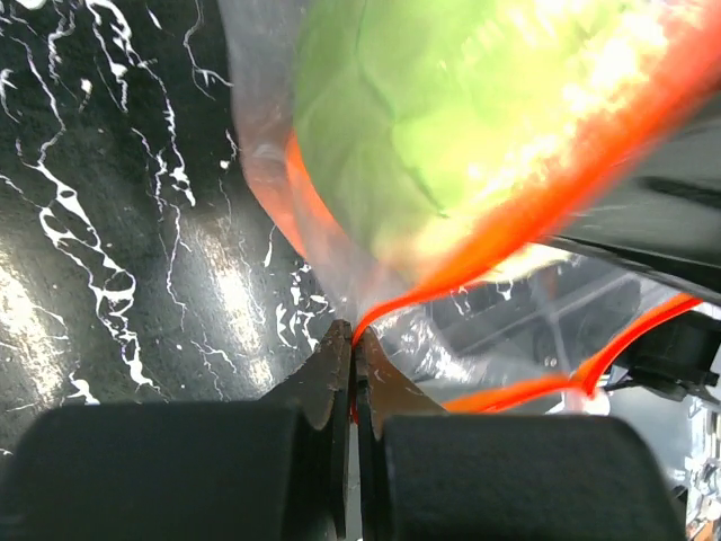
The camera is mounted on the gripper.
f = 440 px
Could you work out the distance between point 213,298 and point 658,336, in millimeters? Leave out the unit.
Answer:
431
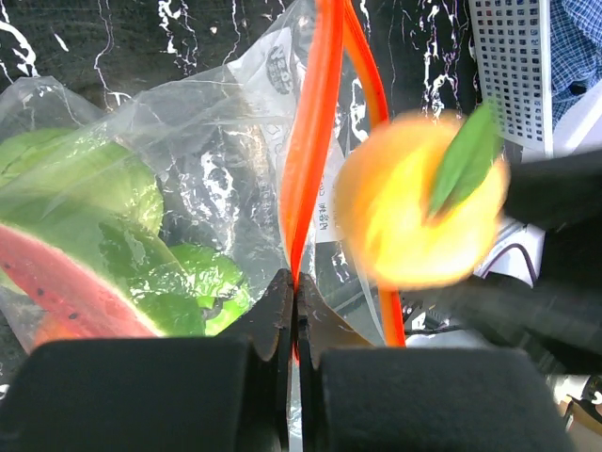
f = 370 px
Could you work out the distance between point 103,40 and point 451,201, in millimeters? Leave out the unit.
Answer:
236
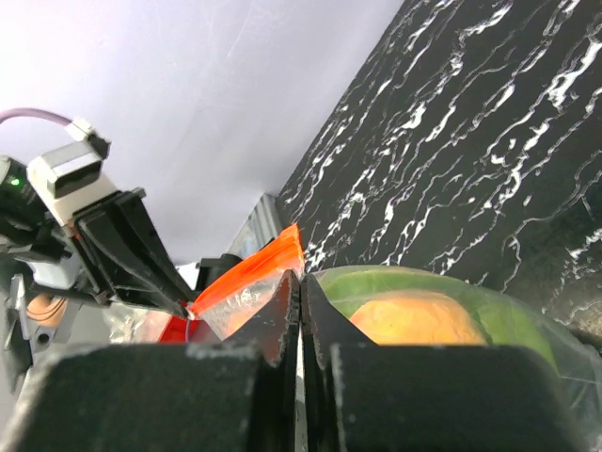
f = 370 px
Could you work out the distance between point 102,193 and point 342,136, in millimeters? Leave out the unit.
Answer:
440
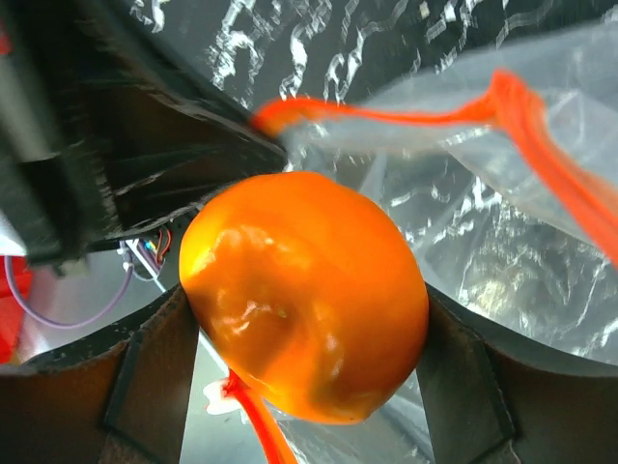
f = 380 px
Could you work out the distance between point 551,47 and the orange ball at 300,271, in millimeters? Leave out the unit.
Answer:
276
